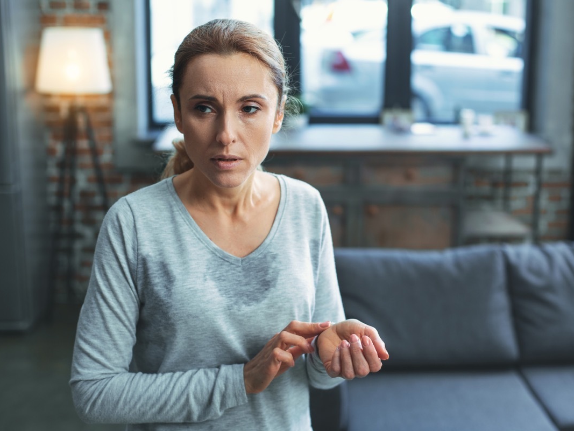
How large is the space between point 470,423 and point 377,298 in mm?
498

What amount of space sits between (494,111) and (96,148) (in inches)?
94.0

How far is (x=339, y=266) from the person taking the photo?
2346mm

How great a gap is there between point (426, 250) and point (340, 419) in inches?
68.8

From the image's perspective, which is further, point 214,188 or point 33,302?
point 33,302

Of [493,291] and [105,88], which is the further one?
[105,88]

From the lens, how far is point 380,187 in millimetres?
3510

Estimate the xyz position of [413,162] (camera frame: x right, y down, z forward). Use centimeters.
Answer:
(64, -26, 350)

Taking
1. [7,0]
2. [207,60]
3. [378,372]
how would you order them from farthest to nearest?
[7,0], [378,372], [207,60]

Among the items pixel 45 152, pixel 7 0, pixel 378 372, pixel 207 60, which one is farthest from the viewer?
pixel 45 152

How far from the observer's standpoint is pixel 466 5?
161 inches

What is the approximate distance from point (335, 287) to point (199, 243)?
0.29 metres

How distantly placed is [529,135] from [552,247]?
5.15 ft

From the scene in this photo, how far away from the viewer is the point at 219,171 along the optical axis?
110 centimetres

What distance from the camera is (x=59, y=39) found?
349 cm

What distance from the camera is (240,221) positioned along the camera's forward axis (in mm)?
1190

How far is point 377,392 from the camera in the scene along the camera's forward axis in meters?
2.21

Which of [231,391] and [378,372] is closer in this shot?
[231,391]

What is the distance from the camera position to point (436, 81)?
423cm

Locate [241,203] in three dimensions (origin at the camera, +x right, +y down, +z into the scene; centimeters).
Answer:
(-8, -2, 121)

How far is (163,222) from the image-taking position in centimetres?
113

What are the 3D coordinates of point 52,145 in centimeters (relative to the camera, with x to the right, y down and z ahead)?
(-132, -40, 394)

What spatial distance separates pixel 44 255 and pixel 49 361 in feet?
2.41
